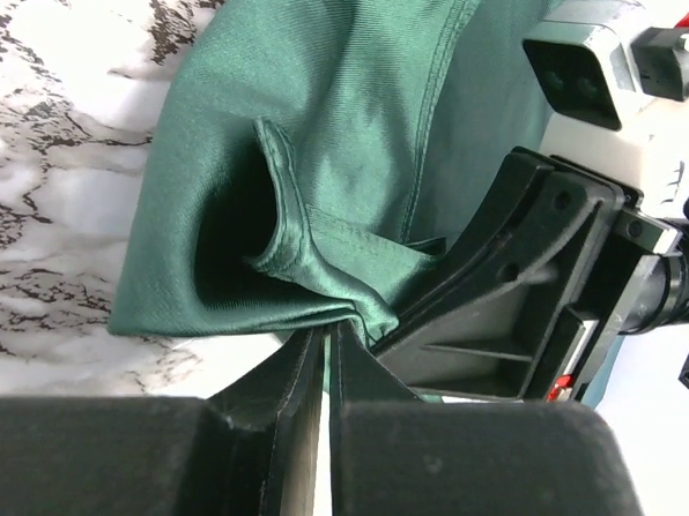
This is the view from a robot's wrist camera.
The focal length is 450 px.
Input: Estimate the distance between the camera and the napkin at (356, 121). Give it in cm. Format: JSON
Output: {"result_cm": 16.0}
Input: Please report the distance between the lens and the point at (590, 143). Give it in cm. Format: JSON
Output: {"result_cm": 18.8}
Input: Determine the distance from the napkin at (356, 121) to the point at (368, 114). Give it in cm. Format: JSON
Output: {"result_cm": 0.6}
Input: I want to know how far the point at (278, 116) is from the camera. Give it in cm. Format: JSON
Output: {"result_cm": 13.4}
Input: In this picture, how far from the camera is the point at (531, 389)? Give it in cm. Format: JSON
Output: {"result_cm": 20.1}
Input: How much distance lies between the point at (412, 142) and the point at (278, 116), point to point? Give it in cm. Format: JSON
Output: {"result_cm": 6.8}
